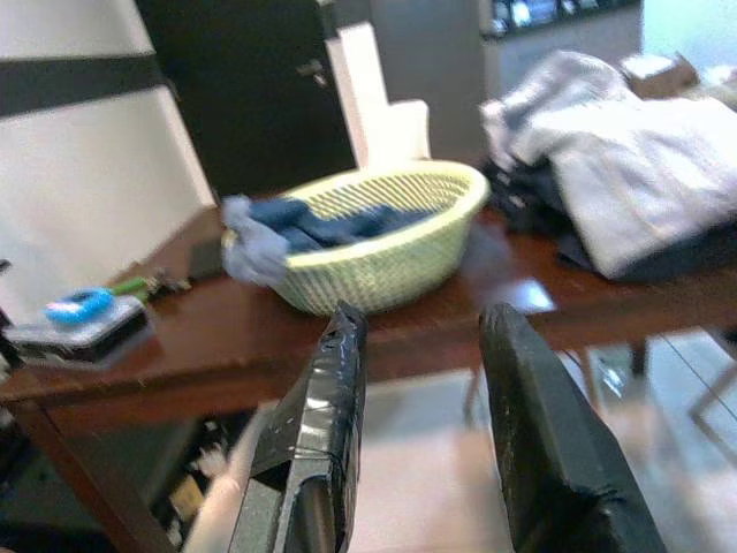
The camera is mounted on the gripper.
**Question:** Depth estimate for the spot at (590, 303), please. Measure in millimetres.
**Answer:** approximately 389 millimetres

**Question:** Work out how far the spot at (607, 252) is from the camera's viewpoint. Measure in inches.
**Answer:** approximately 15.3 inches

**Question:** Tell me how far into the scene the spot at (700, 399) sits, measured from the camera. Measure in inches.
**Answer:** approximately 41.9 inches

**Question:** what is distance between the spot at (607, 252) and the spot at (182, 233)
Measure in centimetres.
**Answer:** approximately 77.8 centimetres

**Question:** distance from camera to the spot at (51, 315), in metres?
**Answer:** approximately 0.508 metres

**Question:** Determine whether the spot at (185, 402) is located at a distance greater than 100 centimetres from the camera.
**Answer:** no

